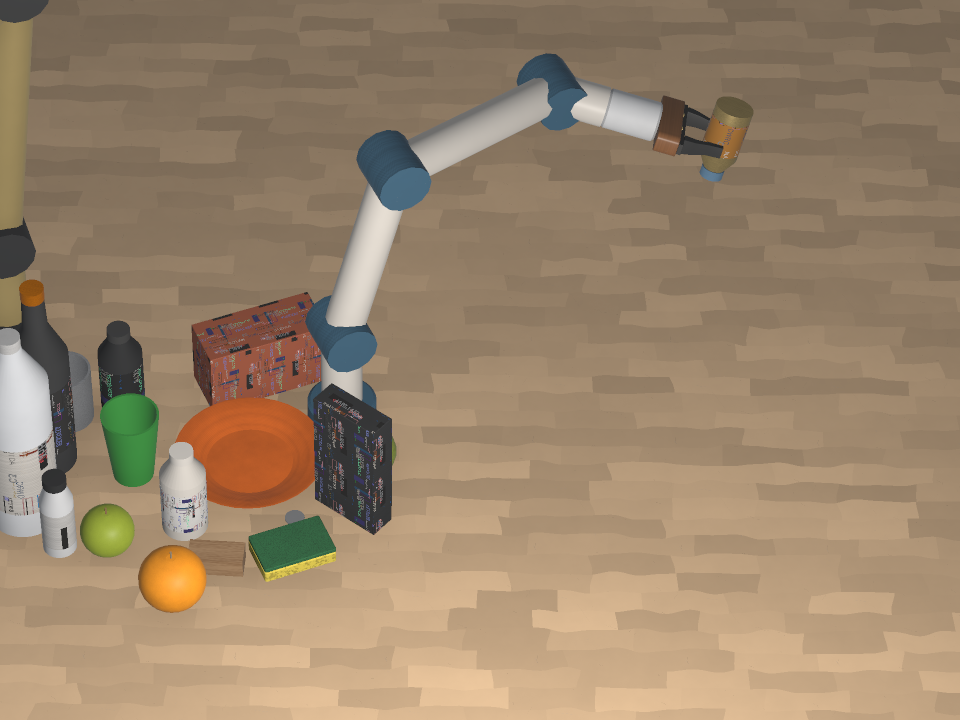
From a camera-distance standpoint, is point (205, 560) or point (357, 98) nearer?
point (205, 560)

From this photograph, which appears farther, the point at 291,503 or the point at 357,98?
the point at 357,98

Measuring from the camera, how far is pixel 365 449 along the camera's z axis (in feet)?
15.031

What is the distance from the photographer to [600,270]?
16.484 feet

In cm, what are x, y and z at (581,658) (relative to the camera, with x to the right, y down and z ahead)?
(12.4, 36.3, 454.9)

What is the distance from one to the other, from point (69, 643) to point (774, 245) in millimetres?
1150

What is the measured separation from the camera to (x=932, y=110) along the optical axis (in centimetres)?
526.3

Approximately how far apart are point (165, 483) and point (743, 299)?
86.4cm

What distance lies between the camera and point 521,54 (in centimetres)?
533.1

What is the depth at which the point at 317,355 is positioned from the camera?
4833 mm

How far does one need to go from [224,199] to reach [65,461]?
541 millimetres

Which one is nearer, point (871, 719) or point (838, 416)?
point (871, 719)

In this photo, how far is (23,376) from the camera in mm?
4499

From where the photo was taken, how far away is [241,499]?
15.437 ft

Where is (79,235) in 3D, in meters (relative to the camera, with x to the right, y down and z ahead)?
(-0.542, -0.168, 5.054)

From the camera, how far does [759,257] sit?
198.72 inches

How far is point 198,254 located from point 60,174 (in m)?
0.251
